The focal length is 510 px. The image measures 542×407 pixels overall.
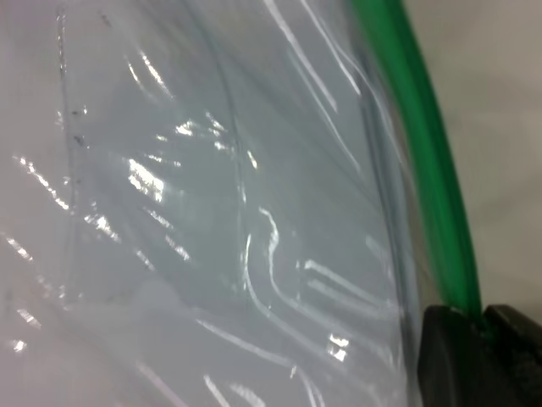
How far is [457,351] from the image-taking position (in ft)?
0.343

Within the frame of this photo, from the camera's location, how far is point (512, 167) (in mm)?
155

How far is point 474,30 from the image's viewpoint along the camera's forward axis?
0.555 feet

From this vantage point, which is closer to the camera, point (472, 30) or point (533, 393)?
point (533, 393)

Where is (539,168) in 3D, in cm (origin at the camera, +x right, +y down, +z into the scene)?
(8.0, -1.2, 15.3)

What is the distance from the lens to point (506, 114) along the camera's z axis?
0.522ft

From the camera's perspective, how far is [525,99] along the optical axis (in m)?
0.159

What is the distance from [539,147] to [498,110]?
0.017 m

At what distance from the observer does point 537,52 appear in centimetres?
16.2

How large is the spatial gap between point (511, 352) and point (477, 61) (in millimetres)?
100

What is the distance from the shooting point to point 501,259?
149 millimetres

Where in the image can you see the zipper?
(423, 143)

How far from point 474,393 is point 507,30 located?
0.124 m

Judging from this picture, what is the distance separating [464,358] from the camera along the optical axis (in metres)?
0.100

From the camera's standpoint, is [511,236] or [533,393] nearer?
[533,393]

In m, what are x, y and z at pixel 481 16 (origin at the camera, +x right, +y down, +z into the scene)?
(0.070, -0.063, 0.170)
